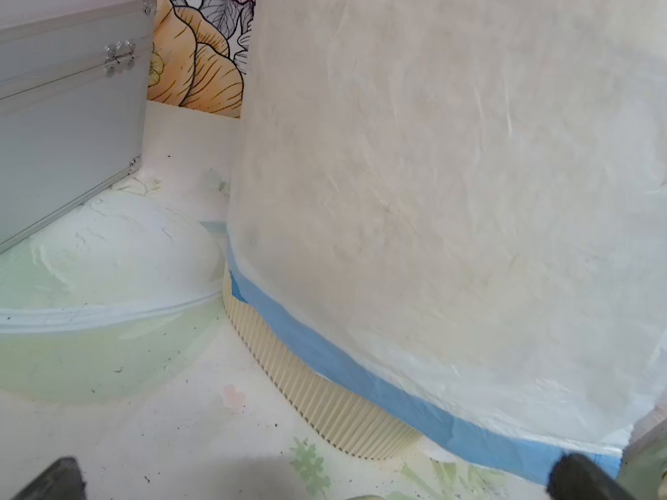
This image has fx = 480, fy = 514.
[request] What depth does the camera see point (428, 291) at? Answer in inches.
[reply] 8.4
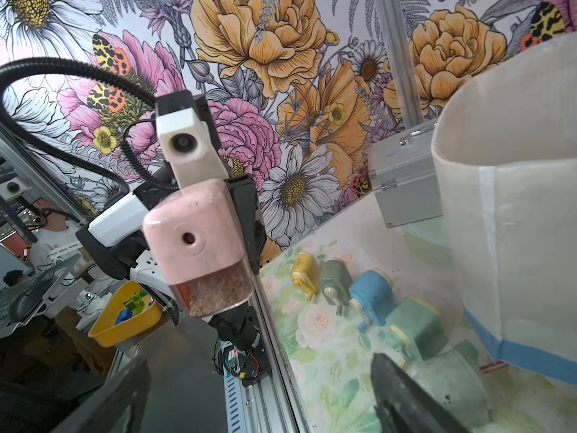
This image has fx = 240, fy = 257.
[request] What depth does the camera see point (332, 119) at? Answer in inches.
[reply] 30.9
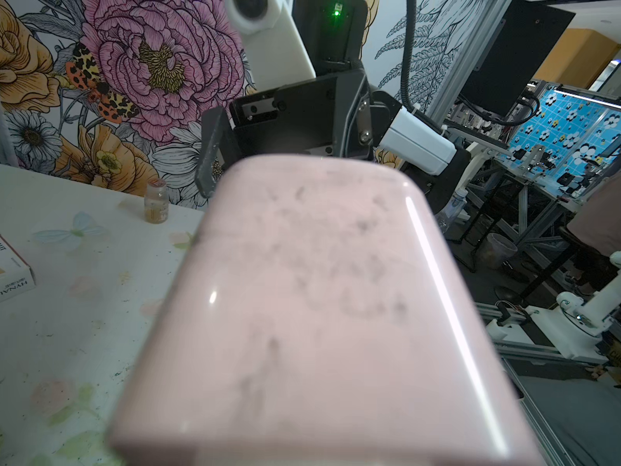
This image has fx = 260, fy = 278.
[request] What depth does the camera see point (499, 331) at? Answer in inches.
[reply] 28.7
